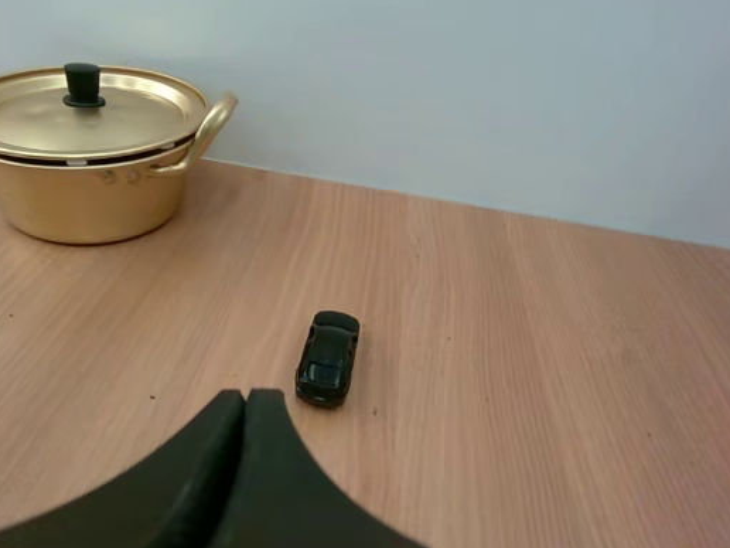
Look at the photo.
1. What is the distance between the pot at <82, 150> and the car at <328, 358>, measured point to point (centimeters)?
The distance is about 18.9 cm.
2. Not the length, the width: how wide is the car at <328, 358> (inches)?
Something like 1.1 in.
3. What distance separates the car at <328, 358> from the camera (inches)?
It's 11.1 in away.
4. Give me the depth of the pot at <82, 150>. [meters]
Roughly 0.322 m.
